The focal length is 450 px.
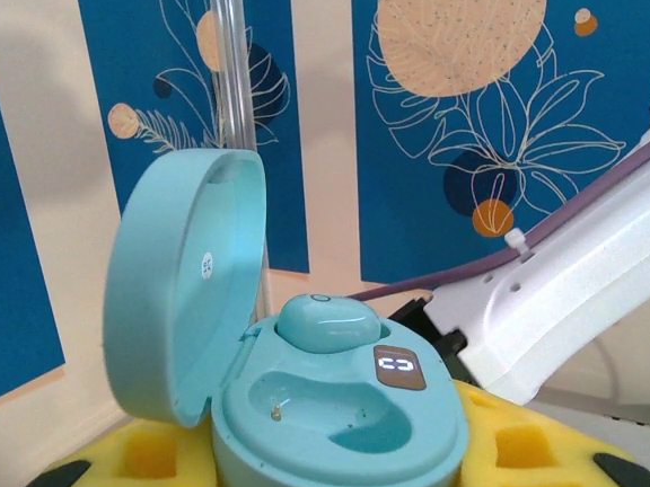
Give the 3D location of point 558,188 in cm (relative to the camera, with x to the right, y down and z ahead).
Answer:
(33.3, -7.8, 62.5)

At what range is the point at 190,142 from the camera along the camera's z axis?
0.763m

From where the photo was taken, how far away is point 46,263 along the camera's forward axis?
567 mm

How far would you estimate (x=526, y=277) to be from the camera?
0.217 metres

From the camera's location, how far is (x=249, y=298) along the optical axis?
99 millimetres

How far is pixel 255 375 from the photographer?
73mm

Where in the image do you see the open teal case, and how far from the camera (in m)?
(343, 426), 0.069 m

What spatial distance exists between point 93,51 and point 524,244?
61.0 centimetres

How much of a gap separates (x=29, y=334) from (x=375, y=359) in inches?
24.14

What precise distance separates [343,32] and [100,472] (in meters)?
0.758

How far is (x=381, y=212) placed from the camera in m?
0.769

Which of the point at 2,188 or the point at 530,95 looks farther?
the point at 530,95

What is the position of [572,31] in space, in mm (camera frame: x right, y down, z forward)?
(325, -279, 570)

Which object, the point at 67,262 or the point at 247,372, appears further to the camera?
the point at 67,262

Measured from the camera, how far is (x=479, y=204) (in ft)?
2.248

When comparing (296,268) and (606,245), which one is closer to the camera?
(606,245)

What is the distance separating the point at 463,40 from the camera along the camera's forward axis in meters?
0.637

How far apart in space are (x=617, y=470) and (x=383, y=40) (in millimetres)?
724
